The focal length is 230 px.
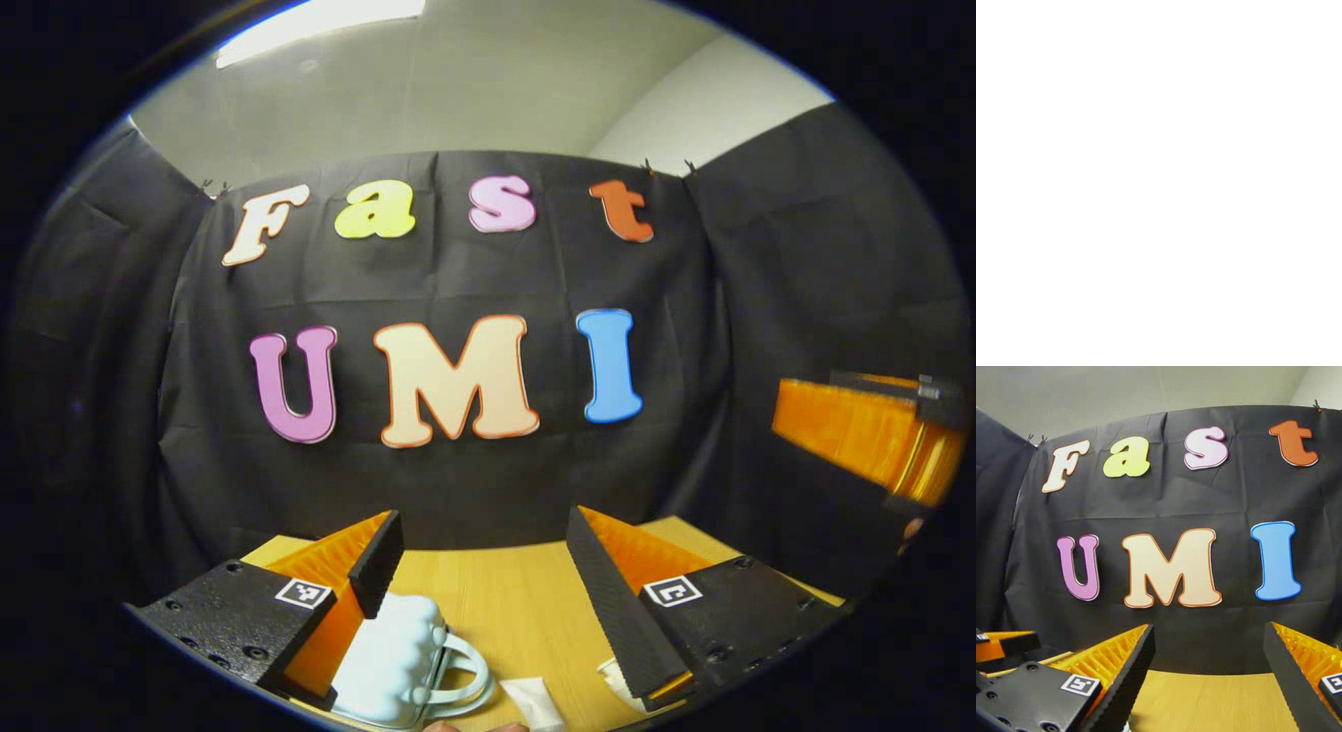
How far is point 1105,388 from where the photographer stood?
73.07 inches

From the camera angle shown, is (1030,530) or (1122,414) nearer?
(1030,530)

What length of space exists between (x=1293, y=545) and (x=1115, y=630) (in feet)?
2.605

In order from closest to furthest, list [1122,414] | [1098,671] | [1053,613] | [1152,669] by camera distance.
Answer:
1. [1098,671]
2. [1152,669]
3. [1053,613]
4. [1122,414]

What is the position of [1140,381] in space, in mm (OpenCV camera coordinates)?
(-336, -1996, 1752)

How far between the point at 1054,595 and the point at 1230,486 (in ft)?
3.197

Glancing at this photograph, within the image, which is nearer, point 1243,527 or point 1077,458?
point 1243,527

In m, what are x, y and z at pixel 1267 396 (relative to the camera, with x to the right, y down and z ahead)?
(1.124, -1.991, 1.763)

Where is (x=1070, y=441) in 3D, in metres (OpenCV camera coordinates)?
(-0.592, -0.718, 1.160)

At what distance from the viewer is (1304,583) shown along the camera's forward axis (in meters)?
0.657

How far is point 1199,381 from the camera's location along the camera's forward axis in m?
1.716

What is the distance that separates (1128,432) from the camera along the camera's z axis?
1.031 m

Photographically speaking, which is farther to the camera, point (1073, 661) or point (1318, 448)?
point (1318, 448)

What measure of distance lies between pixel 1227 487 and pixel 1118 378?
2125 millimetres

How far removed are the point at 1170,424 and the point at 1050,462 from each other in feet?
2.509

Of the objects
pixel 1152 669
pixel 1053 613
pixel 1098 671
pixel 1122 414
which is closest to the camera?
pixel 1098 671

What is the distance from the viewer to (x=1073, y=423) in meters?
2.483

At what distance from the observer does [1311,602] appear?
0.637 m

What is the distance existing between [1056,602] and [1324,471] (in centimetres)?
138.1

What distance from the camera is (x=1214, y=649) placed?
29.27 inches

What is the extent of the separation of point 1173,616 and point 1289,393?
9.048 ft

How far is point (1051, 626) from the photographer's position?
988mm

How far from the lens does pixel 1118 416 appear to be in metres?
2.392
